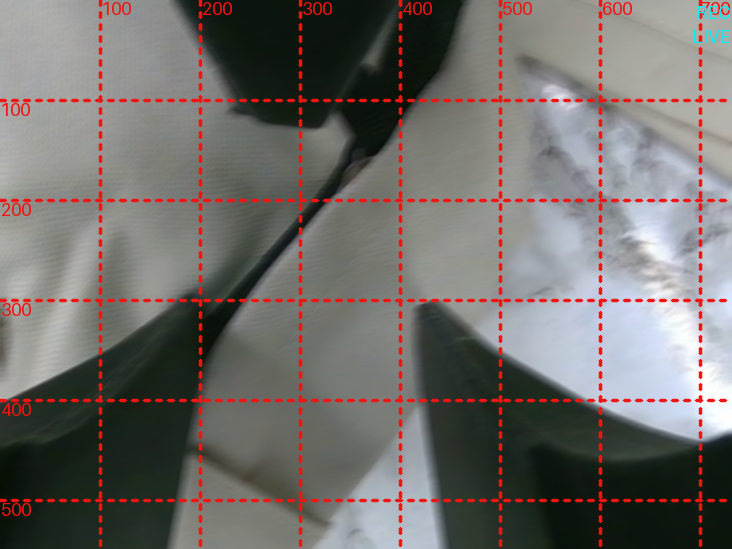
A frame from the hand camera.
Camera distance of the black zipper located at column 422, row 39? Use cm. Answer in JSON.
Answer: {"value_cm": 12.2}
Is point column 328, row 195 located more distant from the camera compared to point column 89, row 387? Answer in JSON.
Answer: {"value": true}
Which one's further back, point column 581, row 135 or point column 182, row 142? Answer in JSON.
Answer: {"value": "point column 581, row 135"}
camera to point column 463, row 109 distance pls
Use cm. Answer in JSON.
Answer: {"value_cm": 13.0}
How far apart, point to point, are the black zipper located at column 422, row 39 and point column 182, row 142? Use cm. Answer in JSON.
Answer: {"value_cm": 5.3}
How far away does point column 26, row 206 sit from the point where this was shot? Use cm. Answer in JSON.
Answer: {"value_cm": 12.7}
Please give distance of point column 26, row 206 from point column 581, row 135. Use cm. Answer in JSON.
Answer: {"value_cm": 18.1}
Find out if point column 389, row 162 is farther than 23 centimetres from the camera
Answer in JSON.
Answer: {"value": false}
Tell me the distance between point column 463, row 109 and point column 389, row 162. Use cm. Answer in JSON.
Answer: {"value_cm": 1.9}
